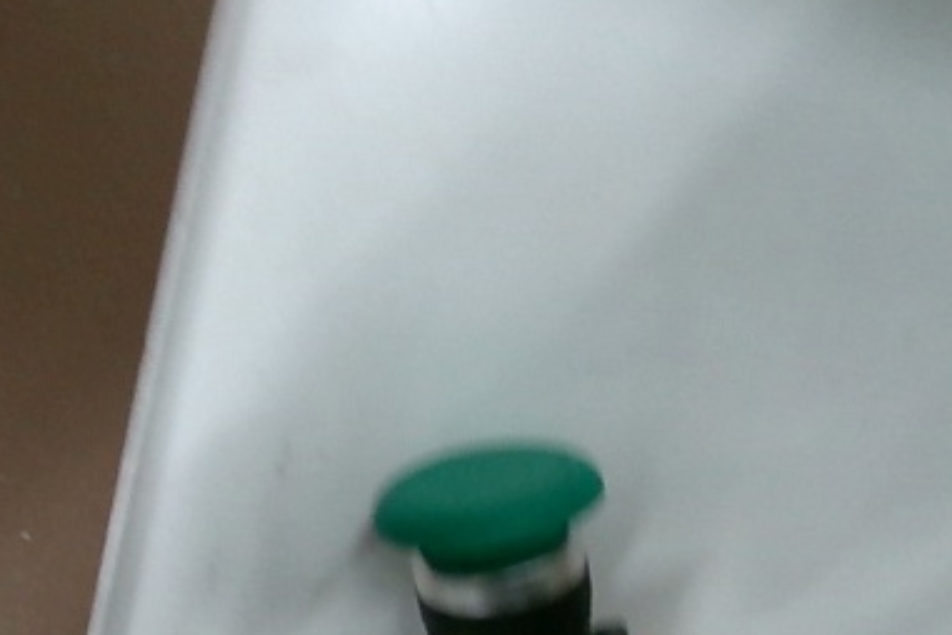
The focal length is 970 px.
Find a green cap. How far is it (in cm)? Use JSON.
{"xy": [493, 506], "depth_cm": 21.2}
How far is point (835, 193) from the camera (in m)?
0.239
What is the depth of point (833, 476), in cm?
24.9
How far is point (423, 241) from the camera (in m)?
0.239
